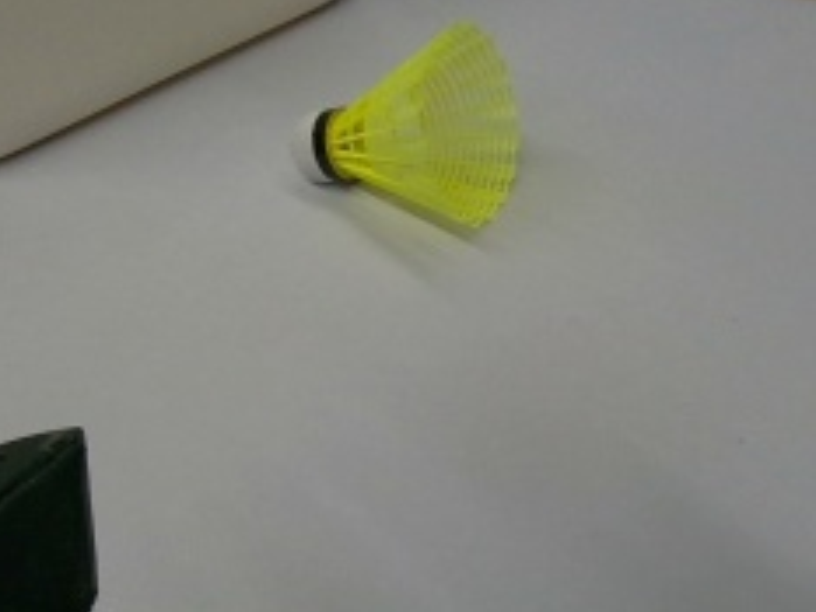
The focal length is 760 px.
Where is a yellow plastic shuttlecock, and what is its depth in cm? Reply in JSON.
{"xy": [422, 141], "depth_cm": 26.1}
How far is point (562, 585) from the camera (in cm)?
17.4
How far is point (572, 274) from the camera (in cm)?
24.3
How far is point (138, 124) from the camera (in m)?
0.35
